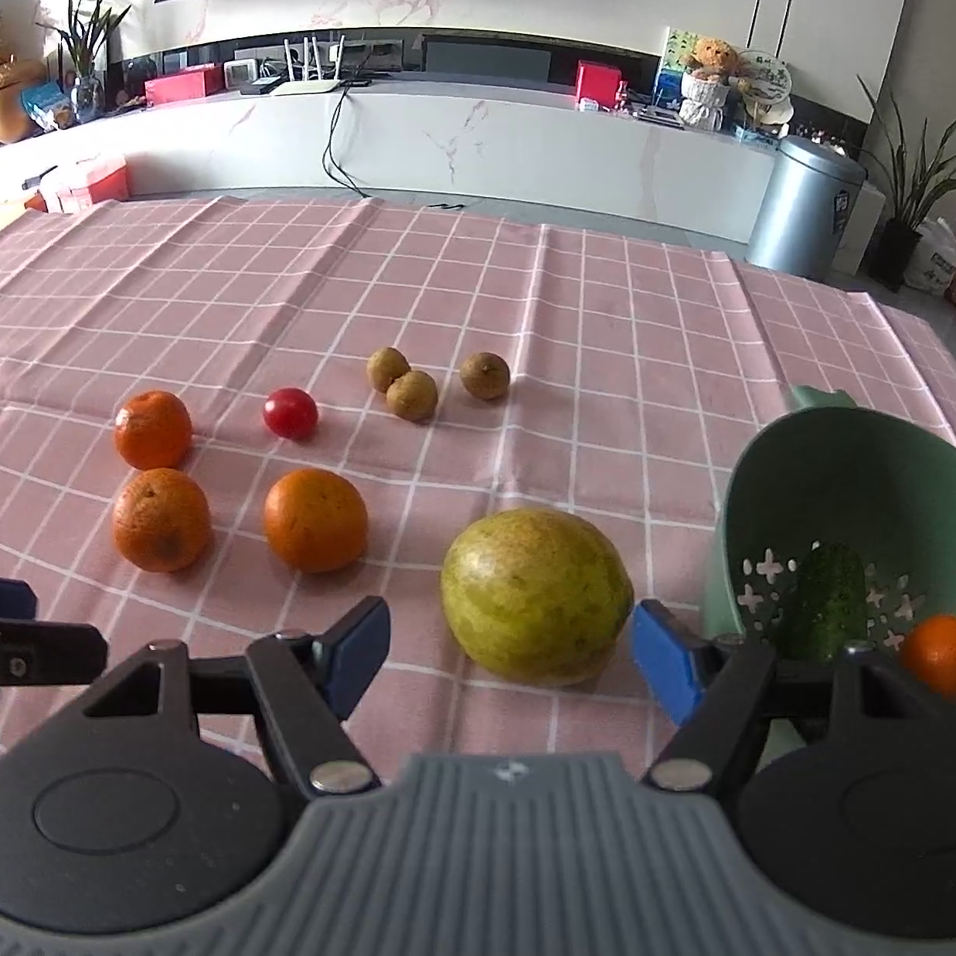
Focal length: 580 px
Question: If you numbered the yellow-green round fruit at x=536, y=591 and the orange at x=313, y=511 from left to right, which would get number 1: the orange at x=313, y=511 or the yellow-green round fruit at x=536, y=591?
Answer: the orange

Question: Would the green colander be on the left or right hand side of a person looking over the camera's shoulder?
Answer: right

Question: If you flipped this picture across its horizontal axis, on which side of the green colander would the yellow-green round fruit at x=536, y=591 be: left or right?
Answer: left

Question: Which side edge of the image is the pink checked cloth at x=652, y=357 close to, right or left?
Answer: right

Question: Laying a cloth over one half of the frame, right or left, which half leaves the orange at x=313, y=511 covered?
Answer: left

